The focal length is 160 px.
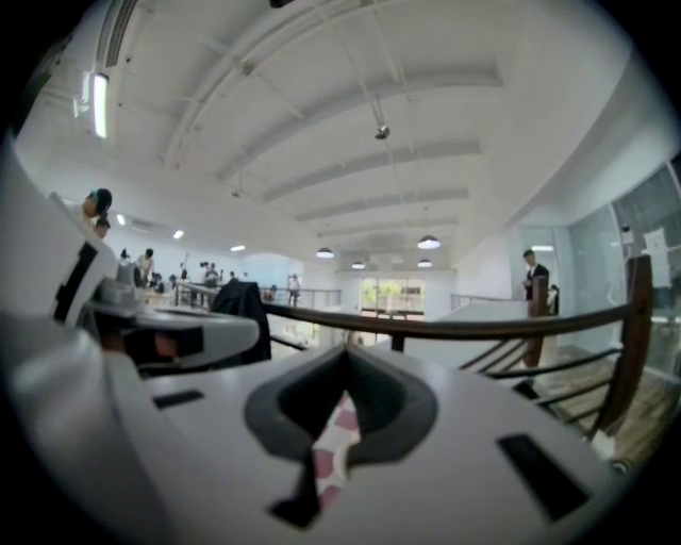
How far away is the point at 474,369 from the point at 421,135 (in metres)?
3.388

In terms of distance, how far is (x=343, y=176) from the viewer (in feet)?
10.125

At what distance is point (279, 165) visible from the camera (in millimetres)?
2932

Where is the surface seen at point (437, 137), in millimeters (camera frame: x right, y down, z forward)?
(1554, -2184, 2006)

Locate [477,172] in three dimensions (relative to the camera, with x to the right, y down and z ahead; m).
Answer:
(2.755, -1.990, 2.467)

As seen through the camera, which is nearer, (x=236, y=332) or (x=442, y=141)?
(x=236, y=332)

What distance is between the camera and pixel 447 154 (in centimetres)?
217.2

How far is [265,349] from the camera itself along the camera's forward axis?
2.293 ft

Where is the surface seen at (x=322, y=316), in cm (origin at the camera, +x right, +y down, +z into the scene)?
(-10.4, 23.0, 74.4)

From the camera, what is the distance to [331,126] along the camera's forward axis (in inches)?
80.31

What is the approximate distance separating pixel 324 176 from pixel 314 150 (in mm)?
704

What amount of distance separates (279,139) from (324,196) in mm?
2035

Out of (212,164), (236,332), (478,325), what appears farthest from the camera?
(212,164)

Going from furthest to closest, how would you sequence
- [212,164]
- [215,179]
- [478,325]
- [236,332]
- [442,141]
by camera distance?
[215,179], [212,164], [442,141], [478,325], [236,332]

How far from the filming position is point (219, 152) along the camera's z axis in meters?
2.234

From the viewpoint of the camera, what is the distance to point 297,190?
3.603 m

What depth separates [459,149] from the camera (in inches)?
81.14

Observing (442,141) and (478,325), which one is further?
(442,141)

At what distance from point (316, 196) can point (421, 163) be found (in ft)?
8.772

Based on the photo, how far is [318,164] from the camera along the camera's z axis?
2.976 metres

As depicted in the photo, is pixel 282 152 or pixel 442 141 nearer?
pixel 442 141

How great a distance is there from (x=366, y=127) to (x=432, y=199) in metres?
2.358

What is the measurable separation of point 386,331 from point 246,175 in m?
4.249
